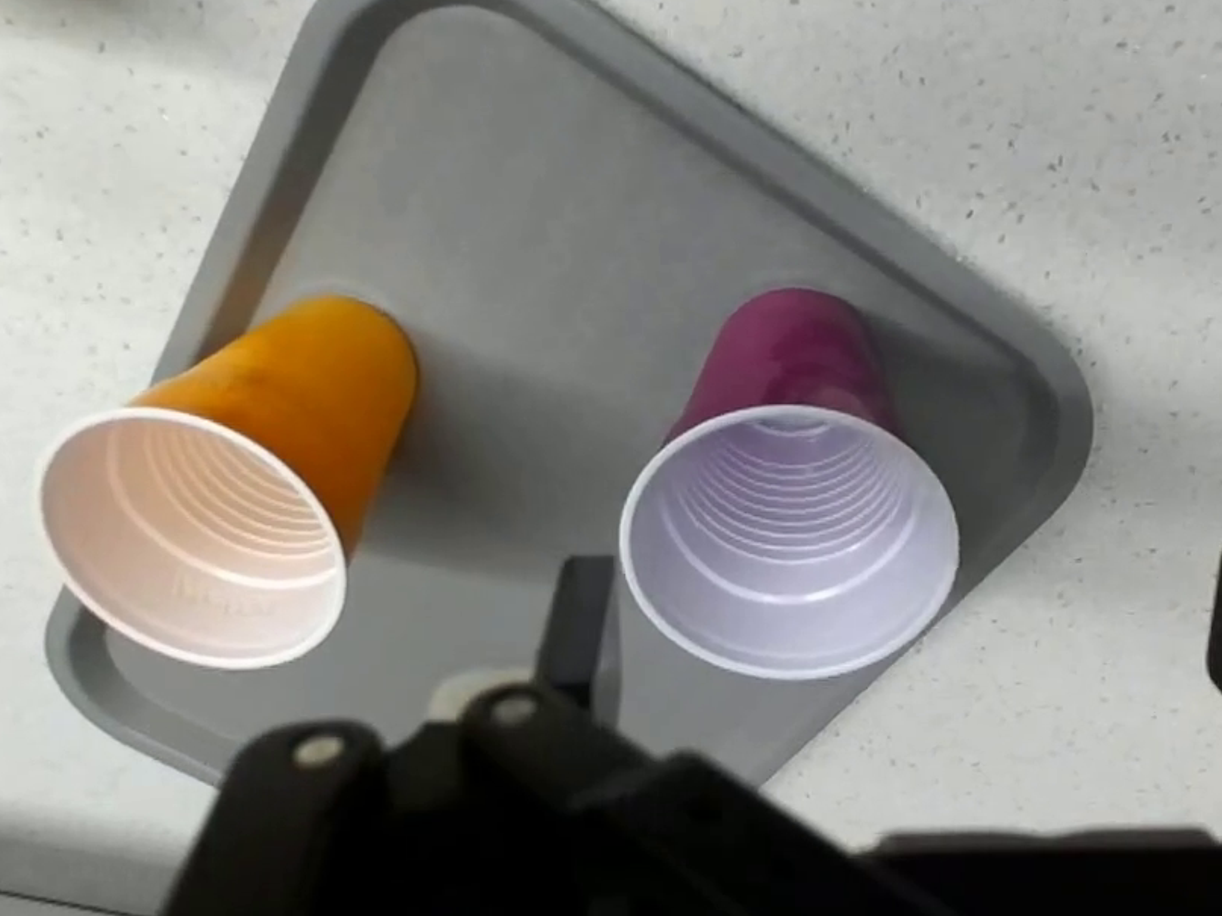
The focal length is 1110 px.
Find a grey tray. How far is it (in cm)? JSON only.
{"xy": [506, 177], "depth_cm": 37.7}
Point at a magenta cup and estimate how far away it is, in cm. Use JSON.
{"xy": [789, 533], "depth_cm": 36.6}
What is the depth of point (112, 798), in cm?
57.8
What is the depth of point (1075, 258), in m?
0.38
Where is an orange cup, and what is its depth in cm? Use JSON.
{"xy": [209, 485], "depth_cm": 37.3}
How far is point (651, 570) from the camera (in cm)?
32.5
